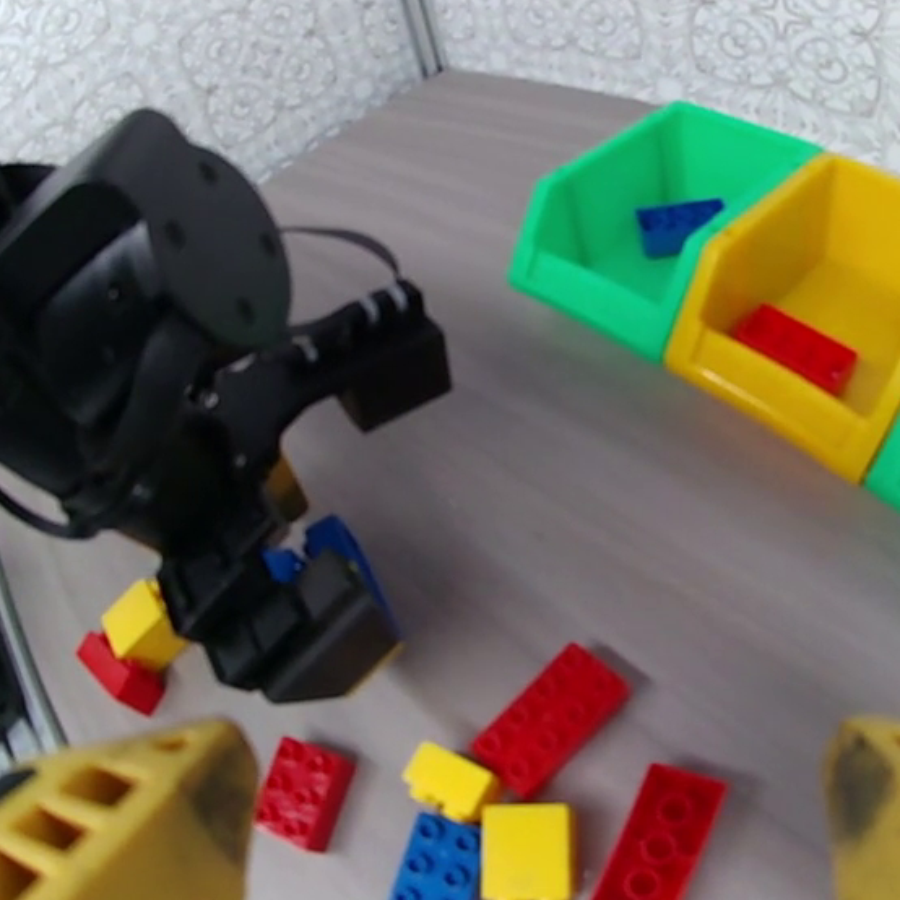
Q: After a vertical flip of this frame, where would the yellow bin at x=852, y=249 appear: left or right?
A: right
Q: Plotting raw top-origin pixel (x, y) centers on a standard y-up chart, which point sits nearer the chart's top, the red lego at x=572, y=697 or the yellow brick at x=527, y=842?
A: the yellow brick
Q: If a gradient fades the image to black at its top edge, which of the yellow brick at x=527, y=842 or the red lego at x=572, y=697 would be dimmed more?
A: the red lego
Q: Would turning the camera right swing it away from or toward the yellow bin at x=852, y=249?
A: toward
